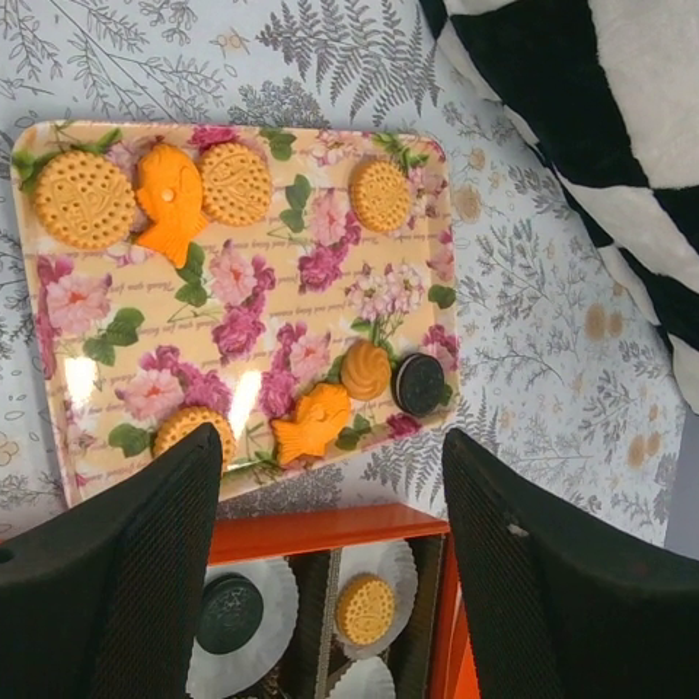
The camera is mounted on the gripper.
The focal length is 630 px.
Q1. Copying the photo's arrangement of the white paper cup at pixel (x=224, y=673) and the tan cookie at pixel (x=83, y=192) onto a shelf, which side would the white paper cup at pixel (x=224, y=673) occupy, left or right?
A1. right

Q2. Is the strip of image to the left of the tan cookie at pixel (x=83, y=192) narrower than the strip to its right?
A2. yes

Q3. If your eyes travel down the frame, which of the white paper cup at pixel (x=224, y=673) or the tan cookie at pixel (x=83, y=192) is the final one they meet?
A3. the white paper cup

